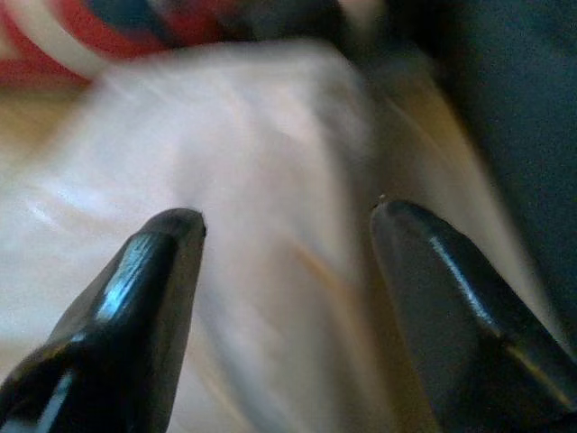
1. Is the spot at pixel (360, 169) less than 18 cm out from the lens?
nope
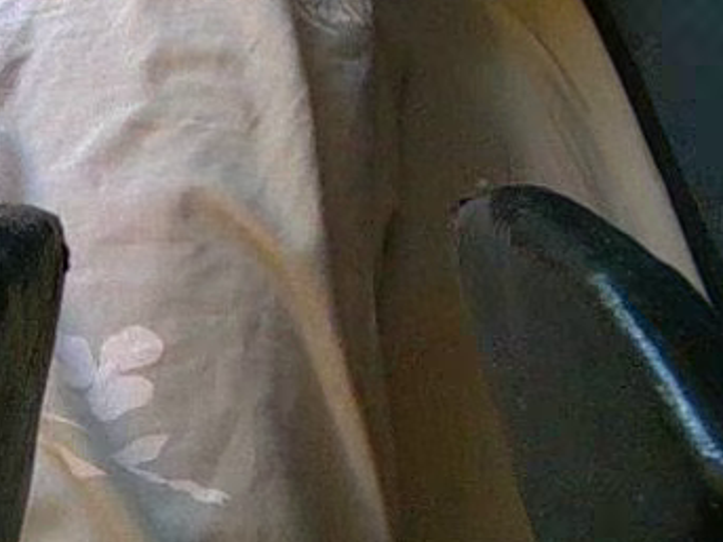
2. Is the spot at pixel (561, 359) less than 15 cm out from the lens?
yep
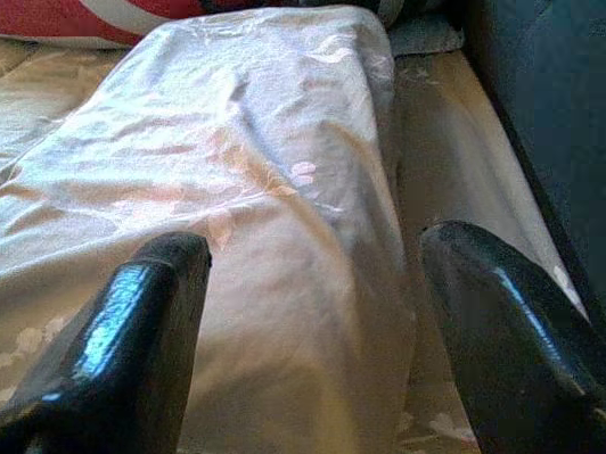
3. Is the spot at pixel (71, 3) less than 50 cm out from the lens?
nope
